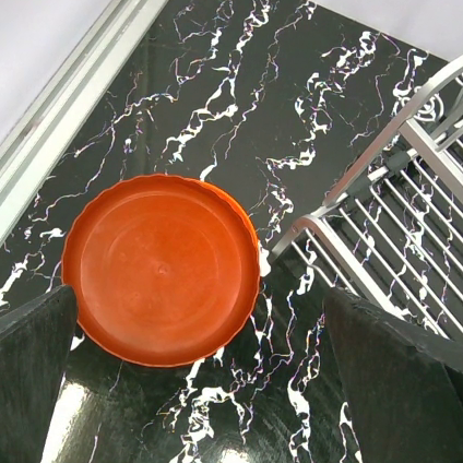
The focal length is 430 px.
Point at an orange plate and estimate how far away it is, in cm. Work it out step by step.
Location: (159, 258)
Opposite edges: (62, 270), (258, 270)
Apparent span = 258 − 62 = 196 px
Real span ≈ 17.7 cm
Depth = focal length × real span ÷ apparent span = 430 × 17.7 ÷ 196 = 38.8 cm
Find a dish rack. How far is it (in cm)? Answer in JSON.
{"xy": [437, 227], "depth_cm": 49.3}
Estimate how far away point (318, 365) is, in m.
0.41
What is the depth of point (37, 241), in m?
0.41
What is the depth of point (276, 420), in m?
0.39
